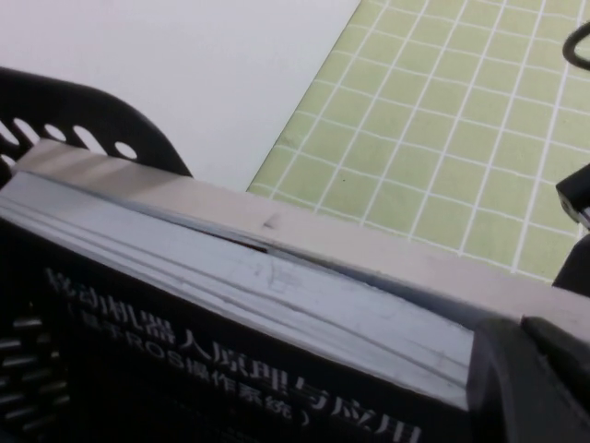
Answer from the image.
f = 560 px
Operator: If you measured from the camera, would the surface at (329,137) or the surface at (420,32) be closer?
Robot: the surface at (329,137)
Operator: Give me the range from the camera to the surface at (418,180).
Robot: 49.3 cm
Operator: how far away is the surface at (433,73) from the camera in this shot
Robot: 57.4 cm
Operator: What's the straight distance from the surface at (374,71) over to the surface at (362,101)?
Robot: 4.8 cm
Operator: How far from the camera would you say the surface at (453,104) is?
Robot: 54.7 cm
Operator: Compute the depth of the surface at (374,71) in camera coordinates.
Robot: 57.9 cm
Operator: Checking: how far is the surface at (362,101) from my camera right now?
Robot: 55.3 cm
